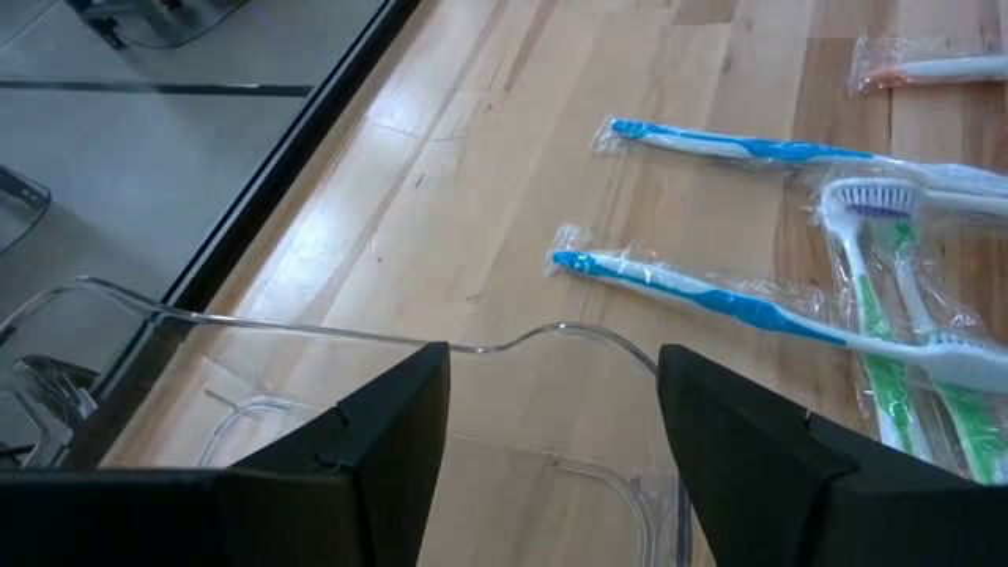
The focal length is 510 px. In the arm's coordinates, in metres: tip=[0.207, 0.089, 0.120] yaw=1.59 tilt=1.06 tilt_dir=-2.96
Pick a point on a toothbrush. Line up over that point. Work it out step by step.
Toothbrush: pixel (901, 433)
Spot straight below the gripper: (616, 520)
Gap right in the image ≈ 0.099 m
Gap up in the image ≈ 0.015 m
Image right, in the arm's axes = (cos(yaw), sin(yaw)) = (cos(1.59), sin(1.59)) = (-0.019, 1.000)
Image up, in the arm's axes = (-sin(yaw), cos(yaw)) = (-1.000, -0.019)
Move = gap right × image right + gap up × image up = 0.099 × (-0.019, 1.000) + 0.015 × (-1.000, -0.019) = (-0.017, 0.099) m
Target = tip + move = (0.207, 0.089) + (-0.017, 0.099) = (0.190, 0.188) m
Length of the move = √((-0.017)² + 0.099²) = 0.100 m
Lined up before the move (within 0.02 m)? 0.100 ≥ 0.02, so no
